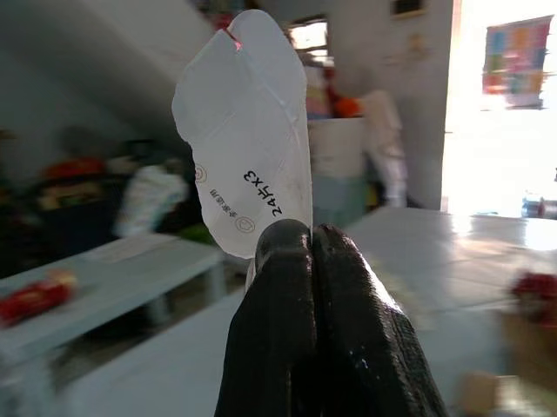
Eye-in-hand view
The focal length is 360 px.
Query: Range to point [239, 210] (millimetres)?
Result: 148
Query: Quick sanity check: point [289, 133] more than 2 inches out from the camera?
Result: Yes.
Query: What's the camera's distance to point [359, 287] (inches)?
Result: 2.6
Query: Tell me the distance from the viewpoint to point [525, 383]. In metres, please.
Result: 0.250
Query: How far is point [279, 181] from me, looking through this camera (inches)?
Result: 5.4
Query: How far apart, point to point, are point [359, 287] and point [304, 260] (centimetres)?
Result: 1.3
